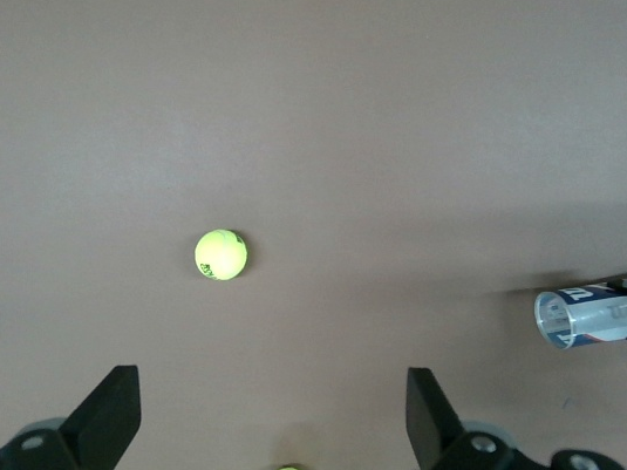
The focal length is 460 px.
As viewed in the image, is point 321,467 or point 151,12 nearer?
point 151,12

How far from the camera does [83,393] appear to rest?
648mm

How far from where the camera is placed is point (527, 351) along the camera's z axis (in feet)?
2.17

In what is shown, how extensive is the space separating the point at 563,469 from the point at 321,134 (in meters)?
0.56

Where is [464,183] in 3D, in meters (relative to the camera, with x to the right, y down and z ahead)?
(0.210, -0.072, 0.634)

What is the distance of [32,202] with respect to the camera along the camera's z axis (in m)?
0.62

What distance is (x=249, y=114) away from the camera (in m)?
0.61

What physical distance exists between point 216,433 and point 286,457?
109 mm

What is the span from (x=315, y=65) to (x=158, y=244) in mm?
329

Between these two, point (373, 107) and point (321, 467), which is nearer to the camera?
point (373, 107)

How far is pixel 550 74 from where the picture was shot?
622 mm

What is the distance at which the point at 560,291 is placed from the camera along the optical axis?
59.5cm

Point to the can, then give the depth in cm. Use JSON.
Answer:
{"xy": [577, 318], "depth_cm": 55.3}

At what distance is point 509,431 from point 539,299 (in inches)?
8.14

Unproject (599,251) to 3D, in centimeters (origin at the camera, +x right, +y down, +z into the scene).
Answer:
(40.5, 2.3, 65.1)

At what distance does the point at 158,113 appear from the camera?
0.61 m

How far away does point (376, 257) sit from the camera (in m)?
0.64
